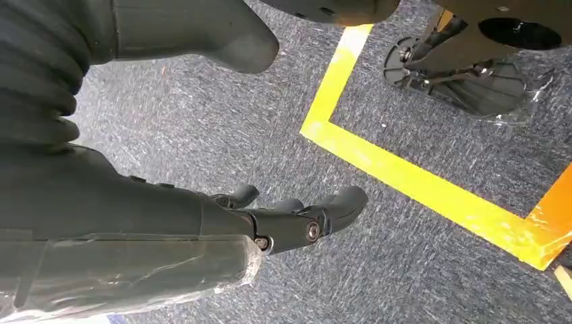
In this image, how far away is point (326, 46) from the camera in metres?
0.673

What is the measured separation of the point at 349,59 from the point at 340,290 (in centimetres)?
50.5

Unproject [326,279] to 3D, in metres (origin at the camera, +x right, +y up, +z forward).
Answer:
(0.089, -0.259, 0.651)

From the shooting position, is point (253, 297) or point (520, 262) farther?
point (253, 297)

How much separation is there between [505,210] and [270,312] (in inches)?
22.15

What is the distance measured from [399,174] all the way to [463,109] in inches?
6.26

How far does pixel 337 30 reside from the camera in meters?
0.657

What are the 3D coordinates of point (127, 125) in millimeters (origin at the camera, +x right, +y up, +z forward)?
(-642, 157, 1175)

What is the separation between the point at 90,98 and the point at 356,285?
1.457 m

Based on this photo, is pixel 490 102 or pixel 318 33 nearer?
pixel 490 102

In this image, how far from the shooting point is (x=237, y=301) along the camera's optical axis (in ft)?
2.613

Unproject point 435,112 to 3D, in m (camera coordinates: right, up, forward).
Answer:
(0.275, 0.095, 0.536)

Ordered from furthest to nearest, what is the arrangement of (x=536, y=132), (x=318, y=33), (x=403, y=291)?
(x=318, y=33) > (x=403, y=291) > (x=536, y=132)

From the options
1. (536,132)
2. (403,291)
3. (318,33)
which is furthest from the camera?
(318,33)

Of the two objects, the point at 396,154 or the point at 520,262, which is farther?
the point at 396,154

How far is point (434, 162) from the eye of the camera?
1.758 ft

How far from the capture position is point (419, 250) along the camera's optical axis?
544mm

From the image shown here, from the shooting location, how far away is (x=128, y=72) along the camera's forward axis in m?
1.190

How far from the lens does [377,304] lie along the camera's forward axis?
1.921 ft

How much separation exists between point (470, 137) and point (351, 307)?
41.2 cm

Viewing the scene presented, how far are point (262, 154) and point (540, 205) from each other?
0.566 m

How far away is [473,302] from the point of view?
1.622 ft

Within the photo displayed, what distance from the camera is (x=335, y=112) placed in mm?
654
